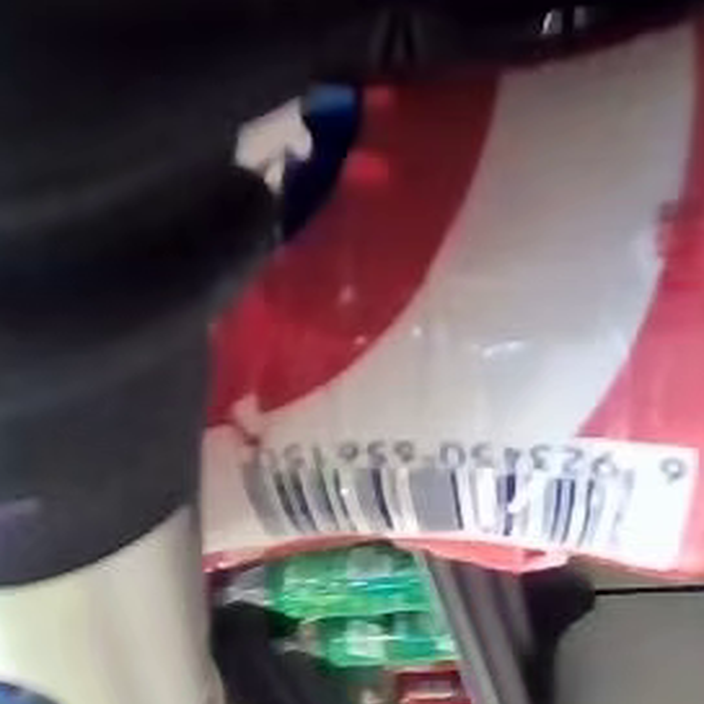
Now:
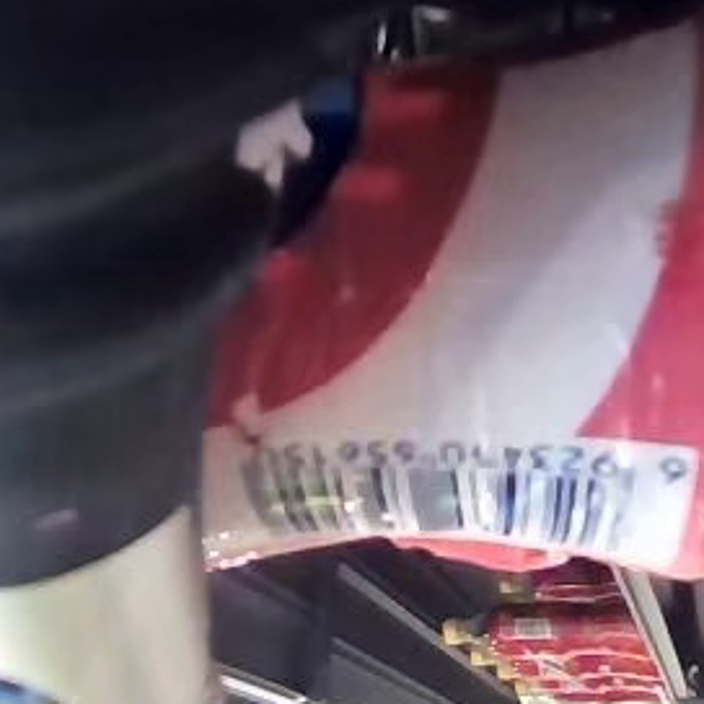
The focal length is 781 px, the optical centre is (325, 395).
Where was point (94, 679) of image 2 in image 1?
on the gripper
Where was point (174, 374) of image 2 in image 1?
on the gripper
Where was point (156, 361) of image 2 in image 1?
on the gripper
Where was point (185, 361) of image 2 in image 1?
on the gripper
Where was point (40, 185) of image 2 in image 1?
on the gripper
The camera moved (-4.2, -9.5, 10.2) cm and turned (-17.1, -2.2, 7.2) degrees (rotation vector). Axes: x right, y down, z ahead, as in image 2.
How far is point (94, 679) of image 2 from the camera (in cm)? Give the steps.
Same point in image 1: it moves with the camera, so can't triangulate
Depth ≈ 10.9 cm
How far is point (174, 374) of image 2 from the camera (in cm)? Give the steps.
Same point in image 1: it moves with the camera, so can't triangulate
Depth ≈ 8.9 cm
